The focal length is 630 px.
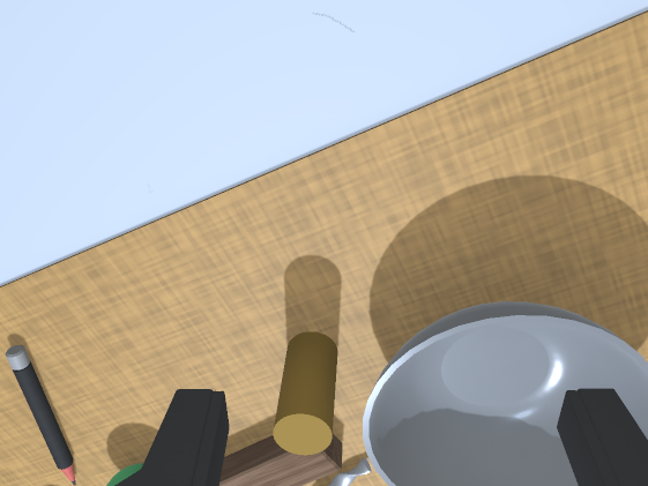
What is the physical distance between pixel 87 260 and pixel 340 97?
0.486 ft

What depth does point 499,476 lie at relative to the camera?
1.098ft

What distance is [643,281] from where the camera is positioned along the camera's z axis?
0.30m

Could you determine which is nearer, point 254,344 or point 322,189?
point 322,189

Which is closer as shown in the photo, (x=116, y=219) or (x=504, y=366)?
(x=116, y=219)

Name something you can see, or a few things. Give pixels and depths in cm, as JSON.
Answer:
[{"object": "cylinder", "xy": [307, 395], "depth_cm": 28.7}, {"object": "bowl", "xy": [498, 406], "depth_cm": 33.8}, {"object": "pen", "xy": [41, 409], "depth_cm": 35.4}, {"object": "block", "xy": [274, 471], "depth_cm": 35.2}]

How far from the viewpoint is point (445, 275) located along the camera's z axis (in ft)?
0.99

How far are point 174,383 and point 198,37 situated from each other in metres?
0.19

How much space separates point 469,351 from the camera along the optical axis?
0.32 metres

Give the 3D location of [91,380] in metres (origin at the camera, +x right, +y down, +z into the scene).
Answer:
(-0.128, 0.076, 0.352)

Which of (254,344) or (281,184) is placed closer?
(281,184)

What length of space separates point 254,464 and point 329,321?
99 millimetres

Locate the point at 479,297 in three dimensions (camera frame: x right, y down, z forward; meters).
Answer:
(0.076, 0.026, 0.306)

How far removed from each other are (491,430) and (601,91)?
7.33 inches

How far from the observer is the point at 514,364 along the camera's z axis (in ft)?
1.06

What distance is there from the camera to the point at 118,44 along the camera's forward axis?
0.26 meters

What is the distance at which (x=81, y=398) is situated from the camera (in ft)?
1.18

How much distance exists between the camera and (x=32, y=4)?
0.815 ft
